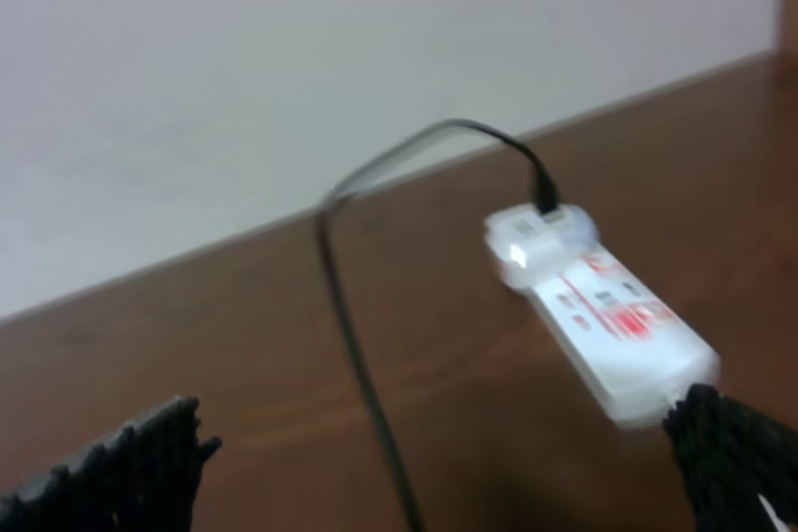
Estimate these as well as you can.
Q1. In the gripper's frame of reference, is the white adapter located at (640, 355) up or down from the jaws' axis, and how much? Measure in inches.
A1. Move 3.1in down.

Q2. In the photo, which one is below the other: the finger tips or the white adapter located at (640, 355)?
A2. The finger tips appear below the white adapter located at (640, 355) in the photo.

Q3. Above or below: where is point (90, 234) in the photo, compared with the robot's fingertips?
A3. Point (90, 234) appears above the robot's fingertips in the photo.

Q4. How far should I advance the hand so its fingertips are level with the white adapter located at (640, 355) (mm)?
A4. About 141mm.

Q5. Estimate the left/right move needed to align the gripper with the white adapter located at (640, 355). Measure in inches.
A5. About 4.5in right, I think.

